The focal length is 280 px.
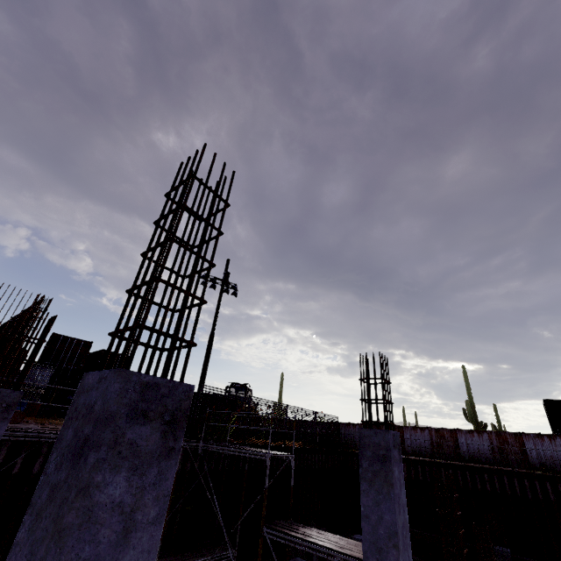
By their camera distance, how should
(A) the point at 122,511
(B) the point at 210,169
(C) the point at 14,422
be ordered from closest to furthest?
(A) the point at 122,511 → (B) the point at 210,169 → (C) the point at 14,422

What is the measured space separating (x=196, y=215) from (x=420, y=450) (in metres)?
27.5

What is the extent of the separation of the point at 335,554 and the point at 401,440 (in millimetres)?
19620

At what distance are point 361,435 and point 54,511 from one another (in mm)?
5057

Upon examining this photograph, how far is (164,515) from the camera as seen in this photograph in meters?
1.84

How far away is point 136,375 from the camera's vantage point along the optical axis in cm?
190

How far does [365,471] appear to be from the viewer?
5105mm

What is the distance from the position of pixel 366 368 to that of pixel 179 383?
15.6 feet

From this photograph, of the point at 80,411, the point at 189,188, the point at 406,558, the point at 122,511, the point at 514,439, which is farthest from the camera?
the point at 514,439

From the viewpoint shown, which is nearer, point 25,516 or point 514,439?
point 25,516

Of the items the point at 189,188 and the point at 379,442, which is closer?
the point at 189,188

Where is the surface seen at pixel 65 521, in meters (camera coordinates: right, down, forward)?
(-1.12, 1.26, 1.46)

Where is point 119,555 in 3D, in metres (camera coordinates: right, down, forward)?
(-0.92, 1.57, 1.60)

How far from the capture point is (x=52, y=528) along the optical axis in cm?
151

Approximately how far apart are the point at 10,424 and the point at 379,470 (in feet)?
43.7

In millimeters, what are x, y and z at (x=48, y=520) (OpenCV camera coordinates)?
(-1294, 1338, 1565)

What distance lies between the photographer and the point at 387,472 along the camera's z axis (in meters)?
4.89

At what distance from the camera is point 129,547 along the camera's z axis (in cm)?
165

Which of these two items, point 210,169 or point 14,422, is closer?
point 210,169

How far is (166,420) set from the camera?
200cm

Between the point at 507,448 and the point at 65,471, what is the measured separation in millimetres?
25128

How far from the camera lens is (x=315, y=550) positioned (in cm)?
1689

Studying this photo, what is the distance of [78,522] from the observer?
150 cm
